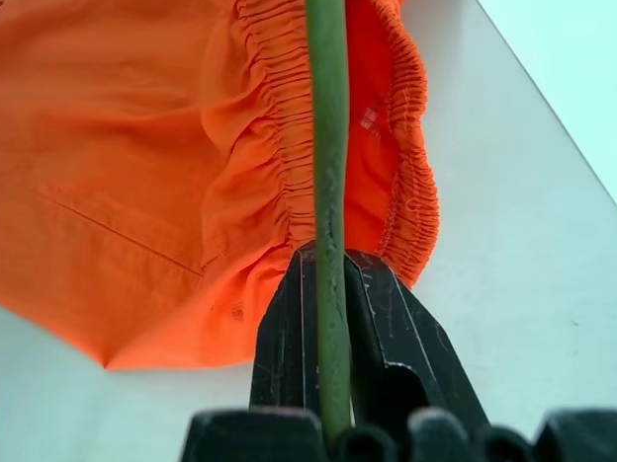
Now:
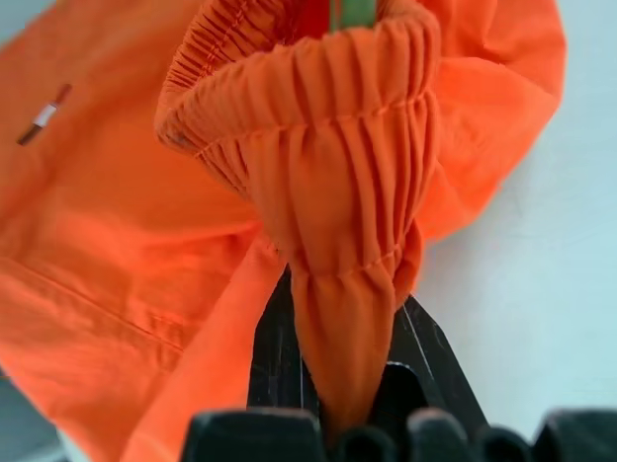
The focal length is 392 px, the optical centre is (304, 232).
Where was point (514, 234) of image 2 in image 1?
[462, 349]
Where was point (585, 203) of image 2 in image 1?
[524, 323]
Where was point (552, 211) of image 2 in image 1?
[495, 329]
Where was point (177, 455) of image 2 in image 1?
out of view
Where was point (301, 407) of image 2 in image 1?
on the gripper
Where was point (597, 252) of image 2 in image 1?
[534, 369]
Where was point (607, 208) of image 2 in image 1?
[542, 329]
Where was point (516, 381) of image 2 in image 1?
out of view
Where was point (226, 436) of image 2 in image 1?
on the gripper
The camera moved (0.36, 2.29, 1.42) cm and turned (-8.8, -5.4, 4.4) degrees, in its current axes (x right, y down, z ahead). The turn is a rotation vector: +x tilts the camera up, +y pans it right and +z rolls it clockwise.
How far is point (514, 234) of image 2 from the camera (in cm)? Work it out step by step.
In image 1: (462, 349)
Lens distortion: small
Corrected for the turn = (462, 349) rotated by (8.8, 5.4, -4.4) degrees = (507, 276)
Shift in y = 276 - 234 = 42 px
Pixels from centre = 276 - 232 = 44 px
Depth = (focal length · move down - pixels from centre · move ahead) / shift = (392 · 2.29 - 44 · 1.42) / 42 = (897.68 - 62.48) / 42 = 835.2 / 42 = 19.9 cm
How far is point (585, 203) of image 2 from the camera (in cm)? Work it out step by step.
In image 1: (524, 323)
Lens distortion: small
Corrected for the turn = (524, 323) rotated by (8.8, 5.4, -4.4) degrees = (575, 246)
Shift in y = 246 - 203 = 43 px
Pixels from centre = 246 - 232 = 14 px
Depth = (focal length · move down - pixels from centre · move ahead) / shift = (392 · 2.29 - 14 · 1.42) / 43 = (897.68 - 19.88) / 43 = 877.8 / 43 = 20.4 cm
